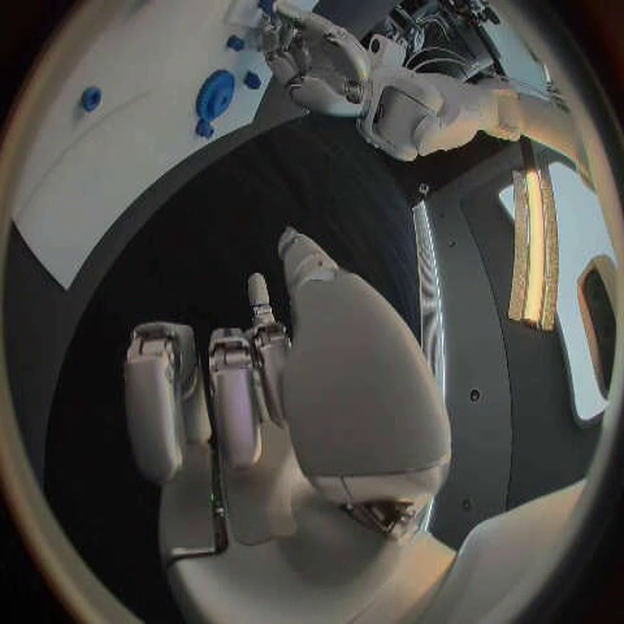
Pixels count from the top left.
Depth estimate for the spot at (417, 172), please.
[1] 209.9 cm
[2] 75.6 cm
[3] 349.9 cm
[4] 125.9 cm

1

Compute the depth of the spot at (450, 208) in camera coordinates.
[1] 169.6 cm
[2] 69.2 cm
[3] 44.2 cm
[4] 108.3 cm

1

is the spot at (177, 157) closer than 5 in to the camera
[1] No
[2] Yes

1

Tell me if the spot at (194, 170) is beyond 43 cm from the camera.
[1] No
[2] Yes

1

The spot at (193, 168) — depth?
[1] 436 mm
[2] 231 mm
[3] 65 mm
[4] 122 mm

2

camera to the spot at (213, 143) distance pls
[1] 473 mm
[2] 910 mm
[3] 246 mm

3

